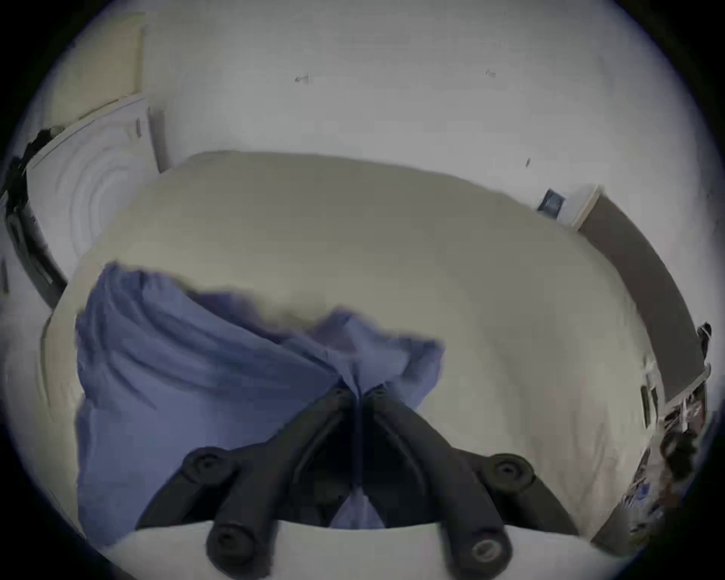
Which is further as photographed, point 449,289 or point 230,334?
point 449,289

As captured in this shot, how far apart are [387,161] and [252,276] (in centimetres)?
69.5

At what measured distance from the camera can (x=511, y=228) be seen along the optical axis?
20.73 inches

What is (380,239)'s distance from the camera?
13.33 inches

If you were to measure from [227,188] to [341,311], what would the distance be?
0.40 m

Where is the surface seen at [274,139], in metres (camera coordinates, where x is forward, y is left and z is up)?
(0.613, 0.324, 0.556)

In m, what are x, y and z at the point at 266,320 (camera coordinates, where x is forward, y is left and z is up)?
(0.209, 0.101, -0.031)

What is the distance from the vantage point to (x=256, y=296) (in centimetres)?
22.8

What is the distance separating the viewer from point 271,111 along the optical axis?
0.53 metres

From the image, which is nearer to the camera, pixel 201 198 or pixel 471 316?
pixel 471 316

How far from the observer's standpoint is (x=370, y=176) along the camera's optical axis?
1.766ft

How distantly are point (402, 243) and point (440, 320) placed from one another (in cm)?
14.8

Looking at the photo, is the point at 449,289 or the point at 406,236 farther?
the point at 406,236

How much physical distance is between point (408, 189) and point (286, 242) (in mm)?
378

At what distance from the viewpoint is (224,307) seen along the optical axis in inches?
8.08

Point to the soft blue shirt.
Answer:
(189, 375)

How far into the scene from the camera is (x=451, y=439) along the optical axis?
6.46 inches

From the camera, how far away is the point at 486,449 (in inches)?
6.26
